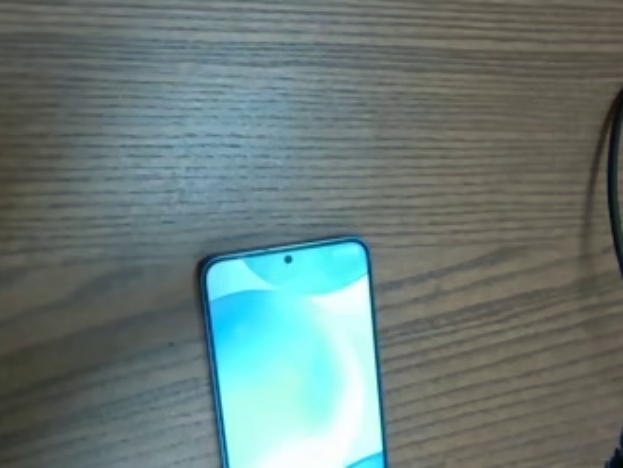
- So is the spot at x=267, y=110 further from the camera than 400 mm, would you say?
[A] No
[B] Yes
- [A] No
- What is the true 3D distance from the spot at x=184, y=27 to the spot at x=383, y=296?
[A] 300 mm
[B] 613 mm
[C] 147 mm
- [C] 147 mm
- How far do you reckon the spot at x=497, y=450 is from the spot at x=267, y=110?
[A] 206 mm
[B] 98 mm
- [A] 206 mm
- distance the spot at x=436, y=290 and the spot at x=449, y=442
[A] 77 mm
[B] 113 mm
- [A] 77 mm
- Of the spot at x=449, y=442 and the spot at x=184, y=27, which lies nearer to the camera?
[A] the spot at x=184, y=27
[B] the spot at x=449, y=442
- [A] the spot at x=184, y=27
- depth of the spot at x=230, y=370
[A] 1646 mm
[B] 258 mm
[C] 479 mm
[D] 887 mm
- [B] 258 mm
- How far is the spot at x=383, y=296 from where the picture was taken?
[A] 151 mm
[B] 288 mm
[C] 79 mm
- [B] 288 mm
- Let me know whether the spot at x=436, y=290 is farther from the camera than 130 mm.
[A] No
[B] Yes
- [B] Yes
